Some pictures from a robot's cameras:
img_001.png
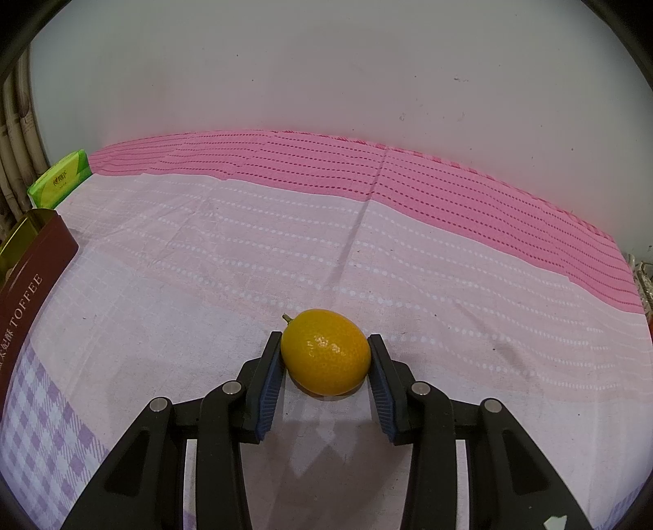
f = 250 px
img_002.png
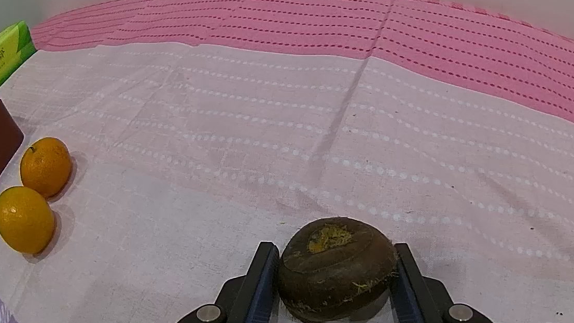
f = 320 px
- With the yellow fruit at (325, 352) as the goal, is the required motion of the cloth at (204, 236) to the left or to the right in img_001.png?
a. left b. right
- b
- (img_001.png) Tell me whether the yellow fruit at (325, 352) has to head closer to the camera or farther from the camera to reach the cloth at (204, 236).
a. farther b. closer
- a
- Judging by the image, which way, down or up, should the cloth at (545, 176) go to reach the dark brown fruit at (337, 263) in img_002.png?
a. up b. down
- b
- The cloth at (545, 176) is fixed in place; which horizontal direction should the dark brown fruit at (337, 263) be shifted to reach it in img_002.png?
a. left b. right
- b
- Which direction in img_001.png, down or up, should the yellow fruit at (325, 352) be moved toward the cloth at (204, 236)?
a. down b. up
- b
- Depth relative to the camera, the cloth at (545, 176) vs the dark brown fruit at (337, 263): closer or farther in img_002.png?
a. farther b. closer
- a
